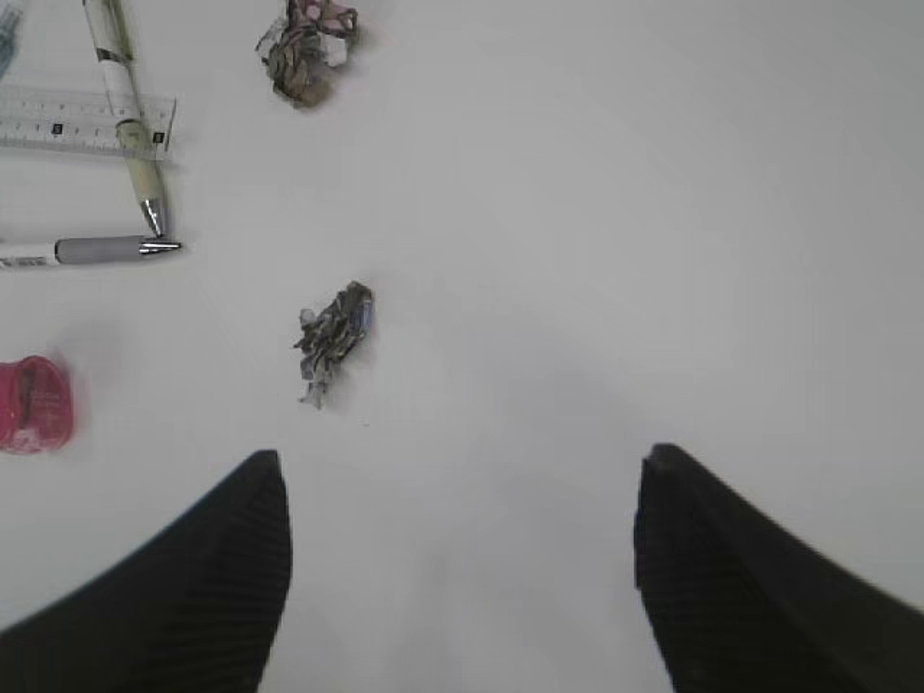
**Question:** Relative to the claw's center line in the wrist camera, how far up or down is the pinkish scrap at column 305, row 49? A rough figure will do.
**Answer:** Up: 5 centimeters

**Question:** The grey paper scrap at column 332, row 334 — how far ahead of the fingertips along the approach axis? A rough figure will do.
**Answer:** 17 centimeters

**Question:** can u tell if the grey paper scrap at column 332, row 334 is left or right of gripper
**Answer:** Left

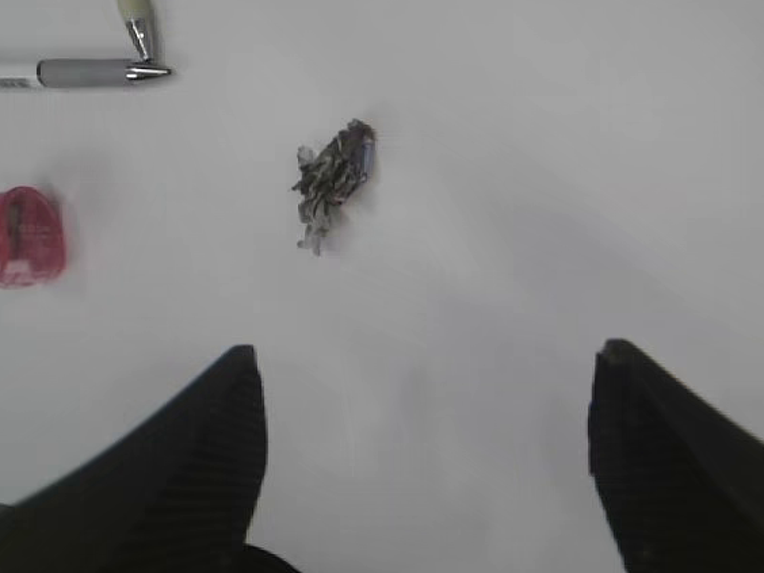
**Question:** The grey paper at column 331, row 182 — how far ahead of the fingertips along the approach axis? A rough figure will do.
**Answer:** 15 centimeters

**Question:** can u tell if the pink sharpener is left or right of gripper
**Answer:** Left

